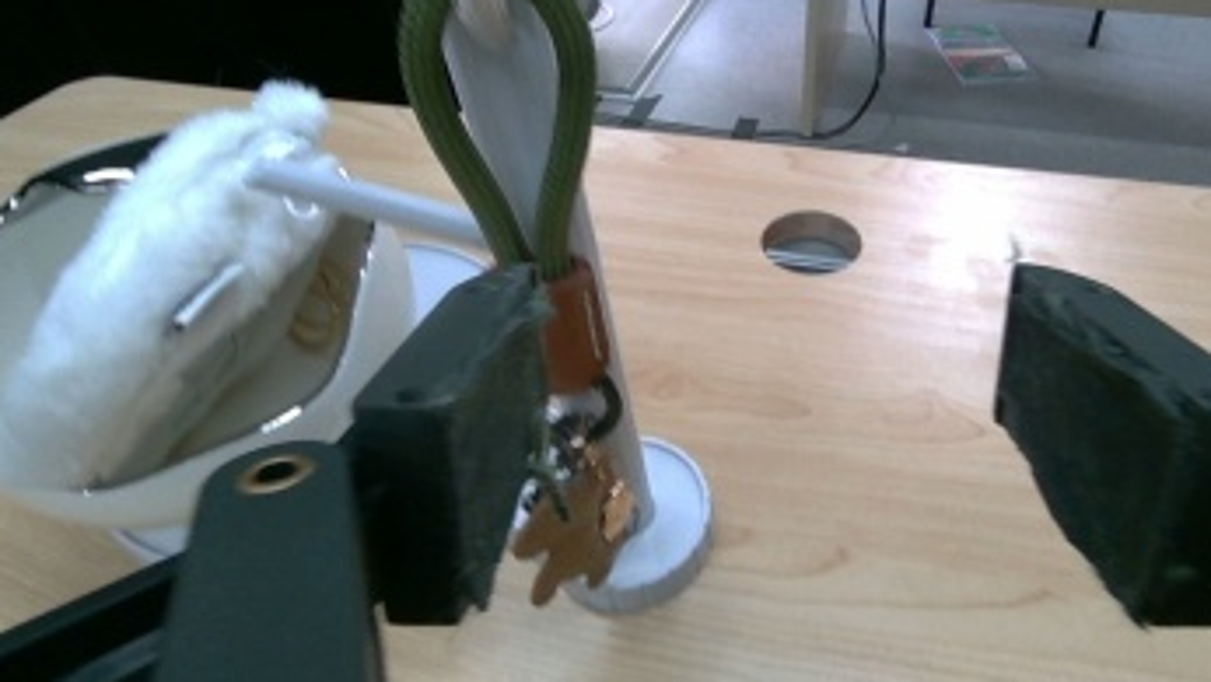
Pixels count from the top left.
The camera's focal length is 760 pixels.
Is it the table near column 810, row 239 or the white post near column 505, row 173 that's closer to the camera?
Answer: the white post
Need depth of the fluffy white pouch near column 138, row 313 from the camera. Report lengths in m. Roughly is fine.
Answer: 0.17 metres
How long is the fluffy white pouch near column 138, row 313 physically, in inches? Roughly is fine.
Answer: 5 inches
